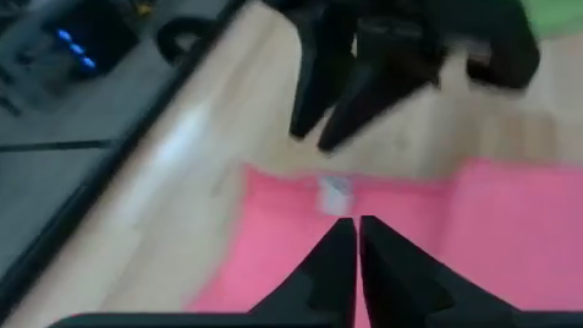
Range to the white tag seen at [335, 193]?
29 centimetres

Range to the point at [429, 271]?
7 centimetres

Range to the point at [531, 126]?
25 centimetres

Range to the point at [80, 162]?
239 centimetres

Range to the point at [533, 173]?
23 centimetres

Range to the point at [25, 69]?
306 centimetres

